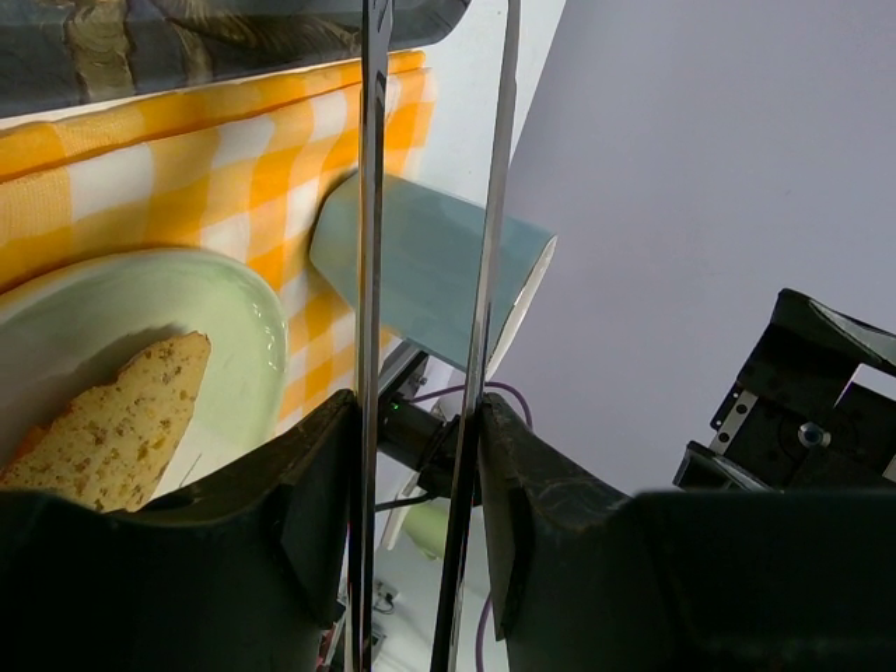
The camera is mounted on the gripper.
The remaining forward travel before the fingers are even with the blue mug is eleven centimetres.
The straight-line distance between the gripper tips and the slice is ten centimetres.
